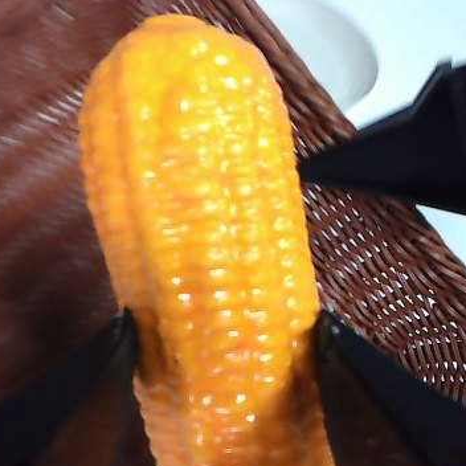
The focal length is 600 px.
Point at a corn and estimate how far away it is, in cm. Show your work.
Location: (203, 248)
Endpoints: (114, 291), (312, 260)
Size in pixels = sqrt((312 - 114)^2 + (291 - 260)^2) = 200 px
True size: about 4.3 cm
Depth = focal length * true size / size in pixels = 600 * 4.3 / 200 = 12.9 cm
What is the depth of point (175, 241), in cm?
11.8
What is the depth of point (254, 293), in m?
0.12
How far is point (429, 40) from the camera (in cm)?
72.4
